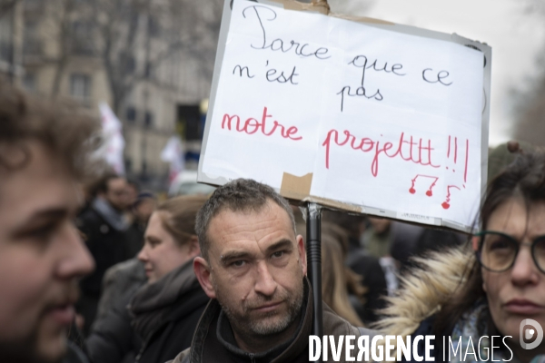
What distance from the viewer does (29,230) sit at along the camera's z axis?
1.34 m

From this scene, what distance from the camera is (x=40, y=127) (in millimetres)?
1407

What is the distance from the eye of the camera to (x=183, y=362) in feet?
7.97

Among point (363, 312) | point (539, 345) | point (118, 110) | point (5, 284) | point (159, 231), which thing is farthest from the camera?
point (118, 110)

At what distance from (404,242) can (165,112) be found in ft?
186

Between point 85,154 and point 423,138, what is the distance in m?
1.47

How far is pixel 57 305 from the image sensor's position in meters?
1.39

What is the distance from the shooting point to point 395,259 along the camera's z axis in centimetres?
668

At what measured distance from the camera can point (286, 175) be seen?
250cm

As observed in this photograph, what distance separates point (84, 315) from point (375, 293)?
10.5 ft

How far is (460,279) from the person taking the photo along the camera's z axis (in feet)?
8.79

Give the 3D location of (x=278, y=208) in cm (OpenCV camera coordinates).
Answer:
(2, 10, 245)

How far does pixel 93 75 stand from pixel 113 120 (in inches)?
1539

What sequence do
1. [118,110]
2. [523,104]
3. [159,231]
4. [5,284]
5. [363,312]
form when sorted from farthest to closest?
[523,104] → [118,110] → [363,312] → [159,231] → [5,284]

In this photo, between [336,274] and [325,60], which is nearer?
[325,60]

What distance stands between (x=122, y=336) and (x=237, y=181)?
2.05 meters

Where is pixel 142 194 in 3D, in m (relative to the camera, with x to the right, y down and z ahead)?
(-1.51, 0.15, 7.69)

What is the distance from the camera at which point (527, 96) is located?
6762 centimetres

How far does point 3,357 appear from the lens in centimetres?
132

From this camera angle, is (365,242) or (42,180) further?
(365,242)

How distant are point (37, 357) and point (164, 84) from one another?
57223 mm

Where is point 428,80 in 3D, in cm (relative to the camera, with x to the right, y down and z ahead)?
(62, -40, 266)

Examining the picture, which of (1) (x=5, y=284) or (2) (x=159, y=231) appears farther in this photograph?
(2) (x=159, y=231)
